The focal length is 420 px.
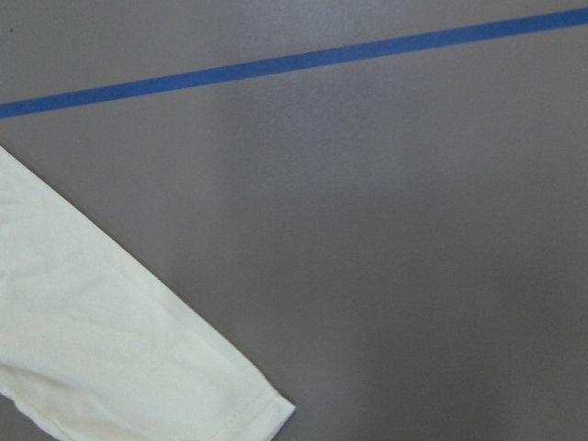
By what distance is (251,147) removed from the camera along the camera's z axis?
25.6 centimetres

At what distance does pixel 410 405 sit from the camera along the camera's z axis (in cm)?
22.7

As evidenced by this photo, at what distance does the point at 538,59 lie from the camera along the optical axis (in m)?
0.24

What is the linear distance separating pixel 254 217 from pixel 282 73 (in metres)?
0.09

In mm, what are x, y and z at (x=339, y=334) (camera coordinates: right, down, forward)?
(25, 64, 236)

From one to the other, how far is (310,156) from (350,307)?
9.0 cm

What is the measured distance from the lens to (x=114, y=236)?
25.9cm

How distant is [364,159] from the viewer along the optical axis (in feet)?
0.81

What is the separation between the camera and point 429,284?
0.770ft

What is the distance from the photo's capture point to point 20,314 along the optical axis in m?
0.26

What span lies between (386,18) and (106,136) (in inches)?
7.41

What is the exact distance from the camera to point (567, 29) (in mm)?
245

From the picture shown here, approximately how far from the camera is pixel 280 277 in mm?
244

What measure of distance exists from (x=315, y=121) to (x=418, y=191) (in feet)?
0.24

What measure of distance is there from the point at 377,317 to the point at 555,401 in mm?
100

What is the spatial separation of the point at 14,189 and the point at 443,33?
0.28m

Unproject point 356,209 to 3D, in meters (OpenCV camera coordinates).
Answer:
(0.035, -0.005, 0.244)

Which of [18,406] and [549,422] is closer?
[549,422]

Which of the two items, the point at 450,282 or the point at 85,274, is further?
the point at 85,274

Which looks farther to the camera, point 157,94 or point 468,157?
point 157,94

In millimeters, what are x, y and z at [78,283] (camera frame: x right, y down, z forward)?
(-130, 39, 256)
